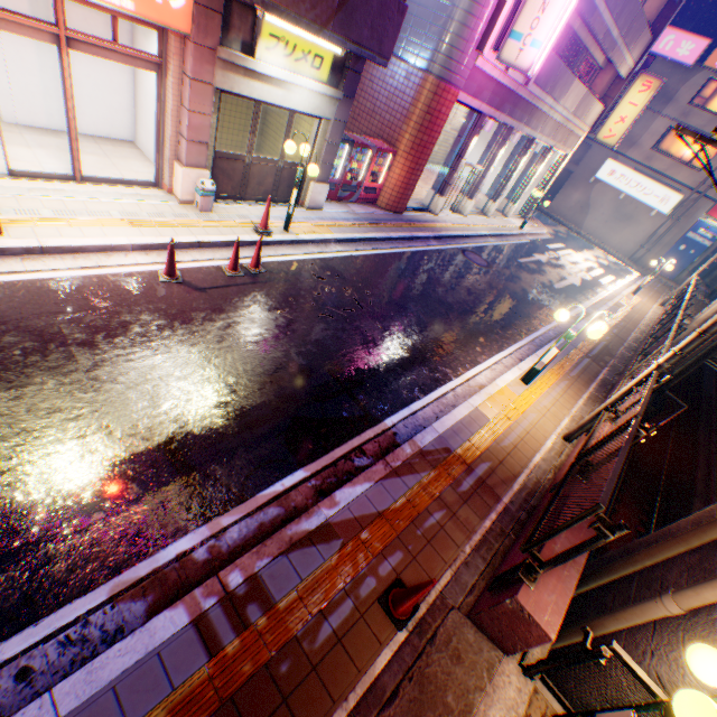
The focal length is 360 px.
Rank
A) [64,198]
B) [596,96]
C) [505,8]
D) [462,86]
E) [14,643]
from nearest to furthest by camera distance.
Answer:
1. [14,643]
2. [64,198]
3. [505,8]
4. [462,86]
5. [596,96]

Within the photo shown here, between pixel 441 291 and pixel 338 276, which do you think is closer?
pixel 338 276

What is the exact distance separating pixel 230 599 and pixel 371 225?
11.8 meters

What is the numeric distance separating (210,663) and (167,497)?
178cm

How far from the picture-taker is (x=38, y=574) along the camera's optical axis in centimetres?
341

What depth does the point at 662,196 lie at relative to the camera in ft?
88.5

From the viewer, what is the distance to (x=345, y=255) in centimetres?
1078

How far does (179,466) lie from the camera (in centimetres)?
460

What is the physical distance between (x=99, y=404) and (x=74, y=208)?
4894 millimetres

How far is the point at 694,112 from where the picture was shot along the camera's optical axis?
985 inches

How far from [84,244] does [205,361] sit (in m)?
3.31

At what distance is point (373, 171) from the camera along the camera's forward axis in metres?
13.5

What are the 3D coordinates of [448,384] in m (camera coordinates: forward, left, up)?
(8.06, -2.03, -0.59)

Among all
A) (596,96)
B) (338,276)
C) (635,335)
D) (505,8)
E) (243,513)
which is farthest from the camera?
(596,96)

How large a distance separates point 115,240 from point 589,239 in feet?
112

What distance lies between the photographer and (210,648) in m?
3.33

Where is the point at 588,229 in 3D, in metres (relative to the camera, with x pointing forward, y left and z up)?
(30.80, -19.78, 11.12)

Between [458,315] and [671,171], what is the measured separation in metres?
28.4

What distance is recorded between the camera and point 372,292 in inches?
385

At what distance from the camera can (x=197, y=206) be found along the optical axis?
8.99 metres

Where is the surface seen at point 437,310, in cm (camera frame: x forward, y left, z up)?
(1047, -231, 139)

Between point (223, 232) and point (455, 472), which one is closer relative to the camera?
point (455, 472)

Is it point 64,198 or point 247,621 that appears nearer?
point 247,621
